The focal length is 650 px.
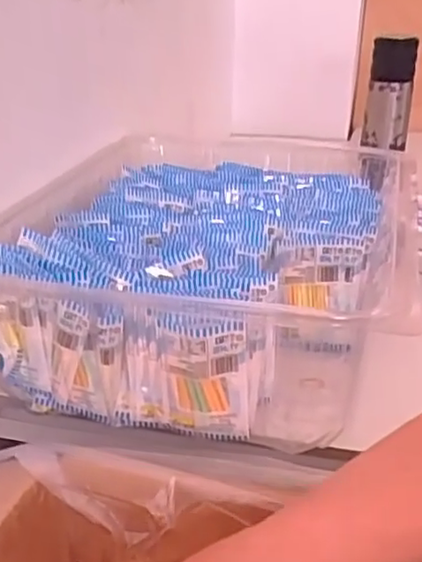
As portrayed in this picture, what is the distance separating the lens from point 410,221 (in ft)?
2.520

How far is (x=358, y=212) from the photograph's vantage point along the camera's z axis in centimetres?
67.2

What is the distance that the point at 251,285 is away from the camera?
529 mm

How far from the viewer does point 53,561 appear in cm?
45.0

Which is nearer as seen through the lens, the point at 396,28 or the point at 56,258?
the point at 56,258

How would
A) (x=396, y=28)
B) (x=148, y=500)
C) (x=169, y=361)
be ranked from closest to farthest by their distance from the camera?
(x=148, y=500) → (x=169, y=361) → (x=396, y=28)

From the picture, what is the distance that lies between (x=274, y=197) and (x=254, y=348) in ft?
0.887

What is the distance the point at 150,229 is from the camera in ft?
2.061

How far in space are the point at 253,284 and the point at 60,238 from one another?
15.7 cm

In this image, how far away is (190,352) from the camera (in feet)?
1.440

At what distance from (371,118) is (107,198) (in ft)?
1.682

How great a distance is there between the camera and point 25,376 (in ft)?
1.632

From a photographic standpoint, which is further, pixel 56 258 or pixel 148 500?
pixel 56 258

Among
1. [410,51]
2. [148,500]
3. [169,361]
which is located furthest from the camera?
[410,51]

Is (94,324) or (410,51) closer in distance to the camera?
(94,324)

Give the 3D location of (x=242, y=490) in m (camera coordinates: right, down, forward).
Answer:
(0.020, 0.135, 0.406)

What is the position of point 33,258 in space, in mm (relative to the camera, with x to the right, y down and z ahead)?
(-133, -16, 491)

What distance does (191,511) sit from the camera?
0.403 meters

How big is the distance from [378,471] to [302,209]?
39.6 cm

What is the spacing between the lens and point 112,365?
475 mm

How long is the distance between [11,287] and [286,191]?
35.7cm

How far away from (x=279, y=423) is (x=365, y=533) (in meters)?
0.190

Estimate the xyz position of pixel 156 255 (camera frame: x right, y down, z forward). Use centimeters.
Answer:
(-4.8, -2.2, 58.1)
